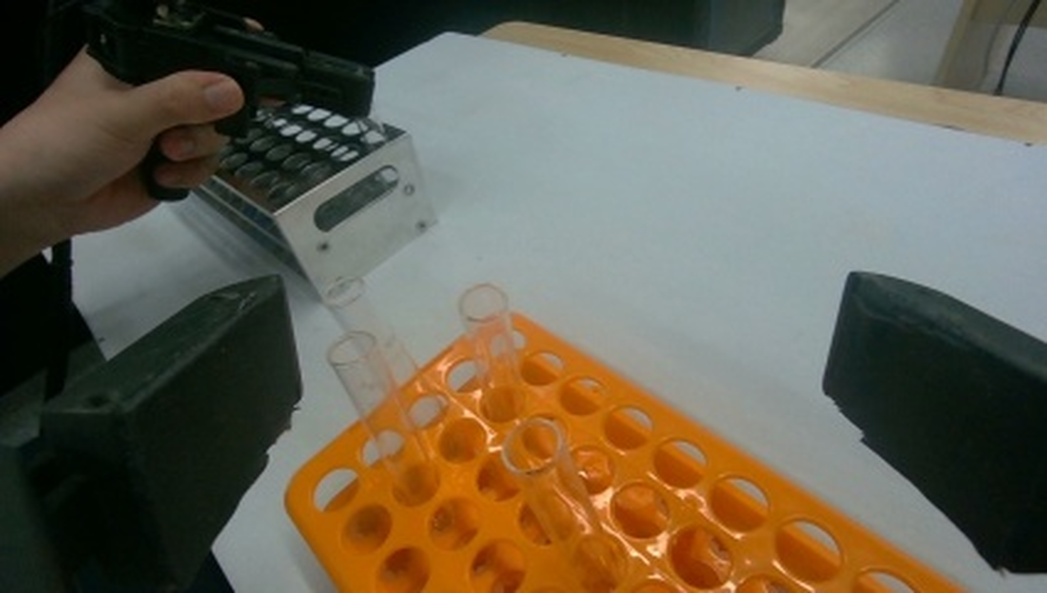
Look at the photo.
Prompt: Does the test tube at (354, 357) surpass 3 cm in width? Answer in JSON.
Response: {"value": false}

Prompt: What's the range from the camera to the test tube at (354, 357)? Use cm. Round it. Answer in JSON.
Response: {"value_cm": 15}

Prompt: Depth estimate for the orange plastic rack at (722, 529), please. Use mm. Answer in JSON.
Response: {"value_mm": 168}

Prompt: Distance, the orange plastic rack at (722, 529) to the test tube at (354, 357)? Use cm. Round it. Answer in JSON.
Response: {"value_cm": 13}

